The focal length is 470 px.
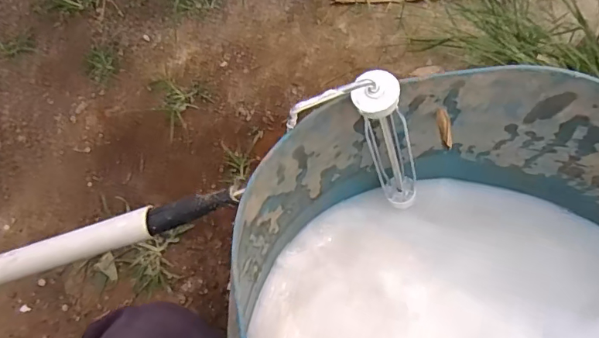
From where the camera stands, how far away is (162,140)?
0.89 m

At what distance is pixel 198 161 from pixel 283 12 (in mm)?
375

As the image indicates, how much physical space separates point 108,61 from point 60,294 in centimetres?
46.7

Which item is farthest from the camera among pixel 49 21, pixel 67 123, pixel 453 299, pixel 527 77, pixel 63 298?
pixel 49 21

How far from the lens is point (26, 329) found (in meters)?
0.78

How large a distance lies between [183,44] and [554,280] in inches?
31.22

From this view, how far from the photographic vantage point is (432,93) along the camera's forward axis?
425mm

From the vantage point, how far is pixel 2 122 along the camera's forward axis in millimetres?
942

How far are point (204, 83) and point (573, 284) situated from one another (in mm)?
712

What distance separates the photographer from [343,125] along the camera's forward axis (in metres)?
0.45

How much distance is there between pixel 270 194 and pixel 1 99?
2.605 ft

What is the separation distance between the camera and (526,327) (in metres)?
0.53

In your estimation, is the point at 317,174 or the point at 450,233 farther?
the point at 450,233

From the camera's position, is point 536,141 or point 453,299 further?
point 453,299

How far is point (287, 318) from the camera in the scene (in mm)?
544

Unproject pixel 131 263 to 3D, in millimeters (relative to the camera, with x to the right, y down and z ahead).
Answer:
(-288, 161, 808)

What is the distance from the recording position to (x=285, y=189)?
1.506 feet

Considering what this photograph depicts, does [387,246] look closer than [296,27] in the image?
Yes

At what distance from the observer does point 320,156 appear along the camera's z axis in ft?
1.54

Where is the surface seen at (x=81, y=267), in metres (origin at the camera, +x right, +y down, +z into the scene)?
(-0.375, 0.170, 0.813)

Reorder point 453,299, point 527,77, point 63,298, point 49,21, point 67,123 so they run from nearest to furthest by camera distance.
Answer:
point 527,77 < point 453,299 < point 63,298 < point 67,123 < point 49,21

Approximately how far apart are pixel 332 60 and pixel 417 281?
0.52 meters

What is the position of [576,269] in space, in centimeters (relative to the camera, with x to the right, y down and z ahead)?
(32.8, 11.9, 55.9)
